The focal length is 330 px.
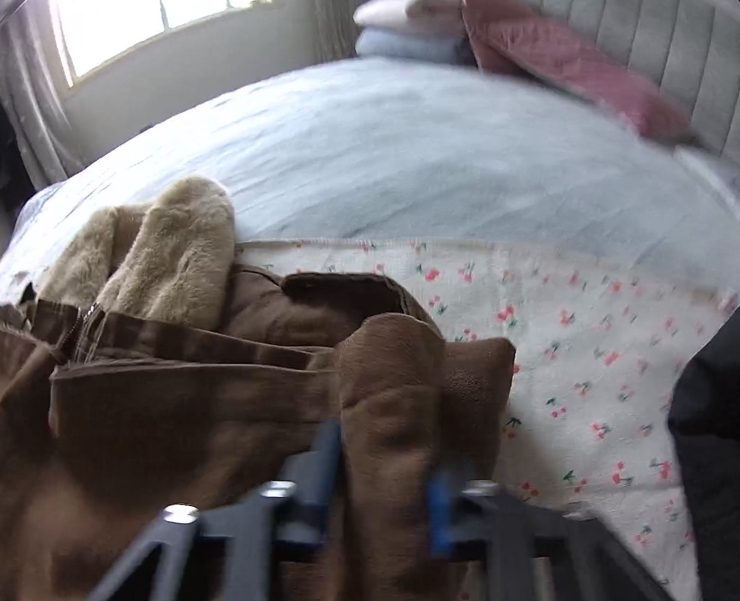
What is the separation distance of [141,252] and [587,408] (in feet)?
1.05

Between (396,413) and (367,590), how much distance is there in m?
0.06

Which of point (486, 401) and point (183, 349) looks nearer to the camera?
point (486, 401)

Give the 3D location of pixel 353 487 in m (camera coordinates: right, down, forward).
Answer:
(-0.005, 0.056, 0.088)

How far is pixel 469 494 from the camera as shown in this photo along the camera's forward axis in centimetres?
7.1

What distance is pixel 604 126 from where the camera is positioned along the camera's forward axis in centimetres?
54.1

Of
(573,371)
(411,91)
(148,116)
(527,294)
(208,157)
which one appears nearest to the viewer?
(573,371)

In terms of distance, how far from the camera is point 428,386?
10.9cm

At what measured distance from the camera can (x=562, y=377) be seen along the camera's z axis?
0.557ft

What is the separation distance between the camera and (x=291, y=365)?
155mm

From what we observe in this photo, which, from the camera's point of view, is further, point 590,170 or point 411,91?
point 411,91

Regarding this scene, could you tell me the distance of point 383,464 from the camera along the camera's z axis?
0.09m

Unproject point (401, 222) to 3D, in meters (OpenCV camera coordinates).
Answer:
(0.027, -0.069, 0.289)

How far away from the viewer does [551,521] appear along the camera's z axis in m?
0.06

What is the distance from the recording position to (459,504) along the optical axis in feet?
0.23

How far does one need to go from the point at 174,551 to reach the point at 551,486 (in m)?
0.16

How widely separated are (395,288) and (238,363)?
0.298 feet

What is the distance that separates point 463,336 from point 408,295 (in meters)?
0.05

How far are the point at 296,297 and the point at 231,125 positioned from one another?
62.6cm

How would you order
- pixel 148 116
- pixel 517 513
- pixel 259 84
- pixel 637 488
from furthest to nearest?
1. pixel 148 116
2. pixel 259 84
3. pixel 637 488
4. pixel 517 513

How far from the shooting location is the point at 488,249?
0.26 m

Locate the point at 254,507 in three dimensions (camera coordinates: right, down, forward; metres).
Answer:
(-0.028, 0.049, 0.064)

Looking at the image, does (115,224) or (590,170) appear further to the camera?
(590,170)
